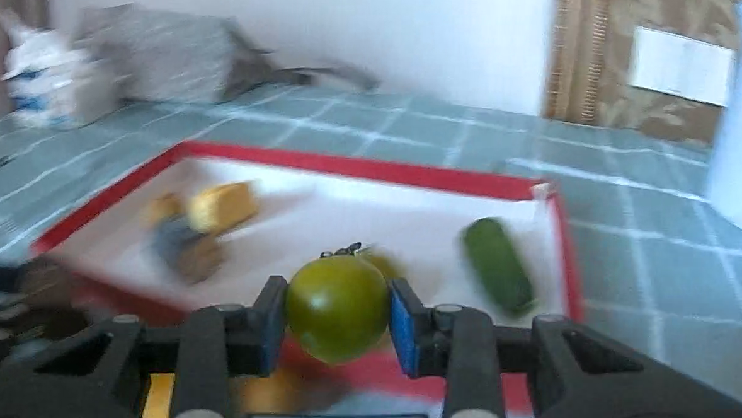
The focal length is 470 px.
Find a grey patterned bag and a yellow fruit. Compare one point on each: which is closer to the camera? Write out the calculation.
Grey patterned bag: pixel (167, 56), depth: about 61.0 cm
Yellow fruit: pixel (338, 297), depth: about 12.6 cm
Comparison: 12.6 < 61.0
Closer to the camera: yellow fruit
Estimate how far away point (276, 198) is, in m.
0.378
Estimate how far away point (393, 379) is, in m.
0.195
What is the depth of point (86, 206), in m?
0.302
